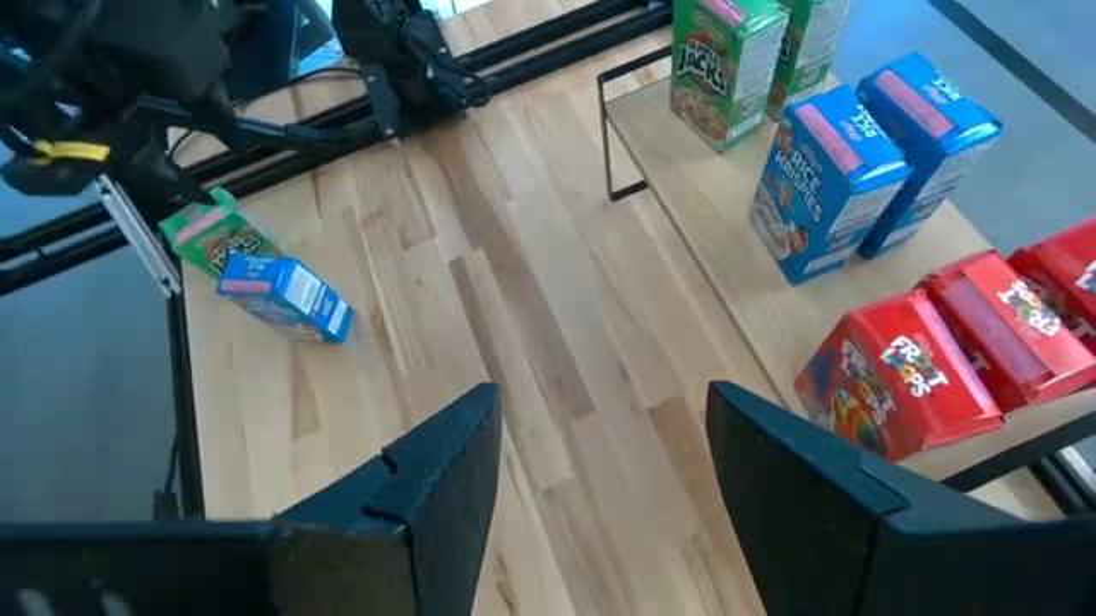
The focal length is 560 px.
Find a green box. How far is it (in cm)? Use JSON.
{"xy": [728, 31], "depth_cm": 38.1}
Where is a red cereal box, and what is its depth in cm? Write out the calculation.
Position in the image: (1033, 361)
Opposite edges: (964, 259), (1056, 395)
Size in pixels = √((1056 - 964)² + (395 - 259)²) = 164 px
Real size ≈ 7.3 cm
Depth = focal length · real size / size in pixels = 560 · 7.3 / 164 = 24.9 cm
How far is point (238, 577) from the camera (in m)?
0.036
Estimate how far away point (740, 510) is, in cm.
9.0
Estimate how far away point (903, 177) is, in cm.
31.3
